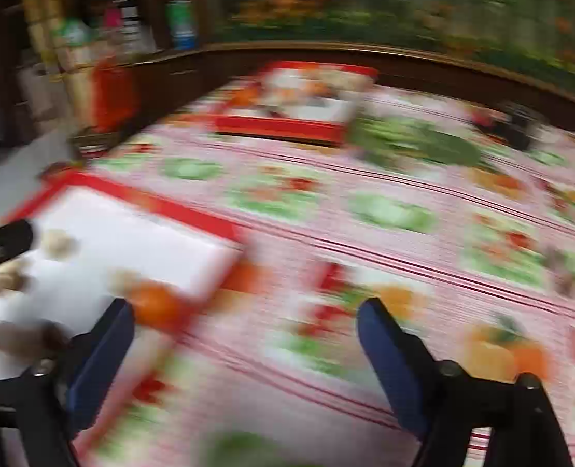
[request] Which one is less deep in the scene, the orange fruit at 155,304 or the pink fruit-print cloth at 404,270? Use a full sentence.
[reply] In the depth comparison of the orange fruit at 155,304 and the pink fruit-print cloth at 404,270, the closer one is the orange fruit.
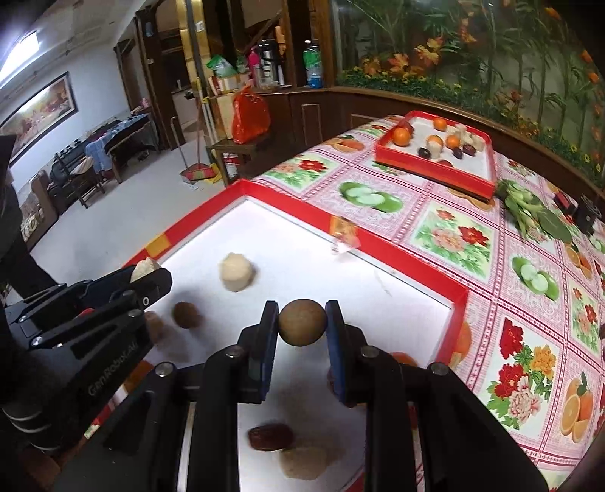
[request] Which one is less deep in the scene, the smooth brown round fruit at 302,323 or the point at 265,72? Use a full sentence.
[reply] In the depth comparison of the smooth brown round fruit at 302,323 and the point at 265,72, the closer one is the smooth brown round fruit at 302,323.
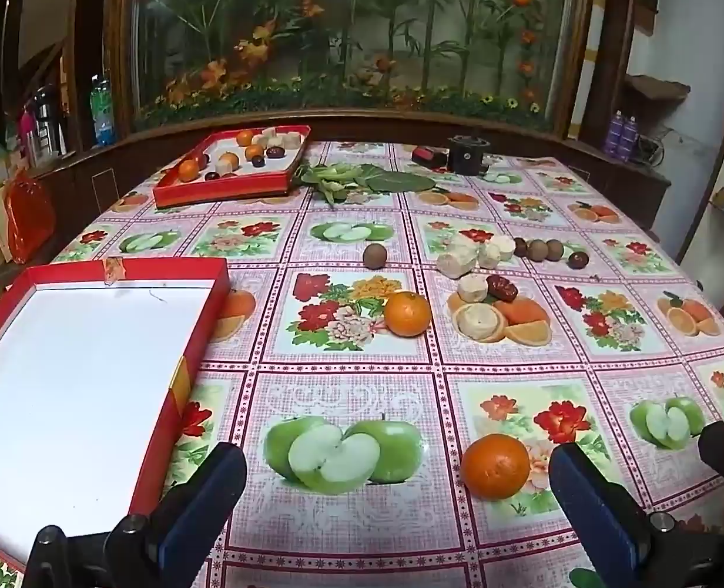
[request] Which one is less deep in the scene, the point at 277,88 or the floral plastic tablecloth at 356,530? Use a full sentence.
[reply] In the depth comparison of the point at 277,88 and the floral plastic tablecloth at 356,530, the closer one is the floral plastic tablecloth at 356,530.
